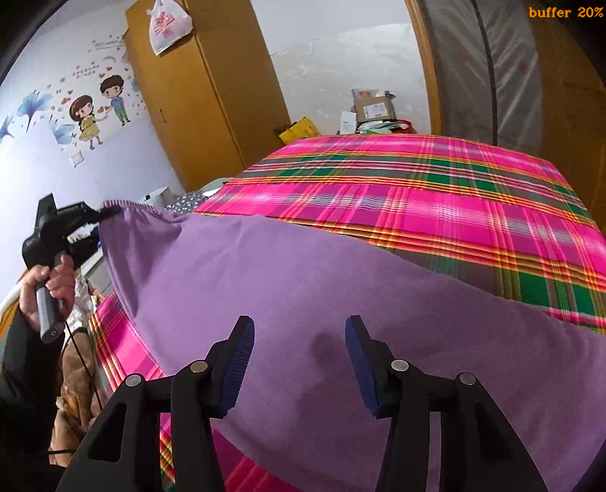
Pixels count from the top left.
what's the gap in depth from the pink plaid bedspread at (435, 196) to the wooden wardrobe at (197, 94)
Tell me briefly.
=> Just about 66.5 centimetres.
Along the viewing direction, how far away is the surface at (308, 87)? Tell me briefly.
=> About 122.0 centimetres from the camera.
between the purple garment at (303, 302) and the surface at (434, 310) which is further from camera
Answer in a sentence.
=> The more distant is the purple garment at (303, 302).
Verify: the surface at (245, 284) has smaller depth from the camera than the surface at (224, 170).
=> Yes
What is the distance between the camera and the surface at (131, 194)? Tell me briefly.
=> About 135.4 centimetres from the camera.
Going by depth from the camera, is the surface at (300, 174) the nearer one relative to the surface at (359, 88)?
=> Yes
